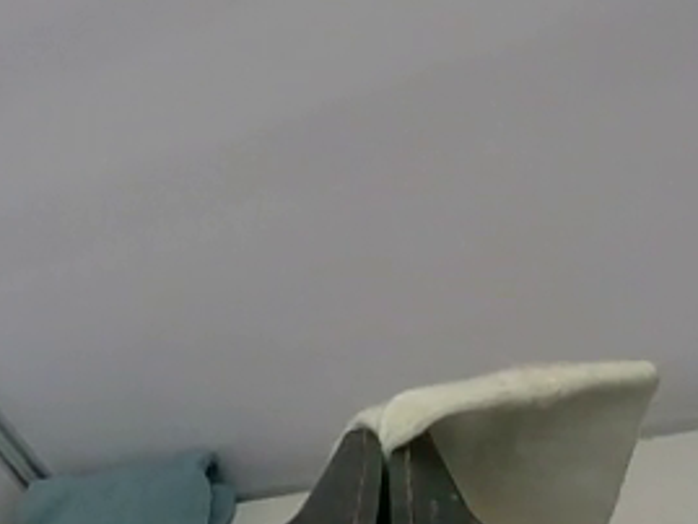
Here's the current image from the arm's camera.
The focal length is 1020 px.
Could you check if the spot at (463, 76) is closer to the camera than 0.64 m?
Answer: No
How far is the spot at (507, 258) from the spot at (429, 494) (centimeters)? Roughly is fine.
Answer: Straight line: 85 cm.
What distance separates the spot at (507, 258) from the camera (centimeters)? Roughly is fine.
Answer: I'd estimate 95 cm.
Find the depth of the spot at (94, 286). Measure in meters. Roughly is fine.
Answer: I'd estimate 1.08 m.
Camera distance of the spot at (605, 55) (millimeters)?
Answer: Maybe 825 mm.
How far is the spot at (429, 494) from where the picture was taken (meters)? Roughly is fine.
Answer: The spot at (429, 494) sits about 0.11 m away.
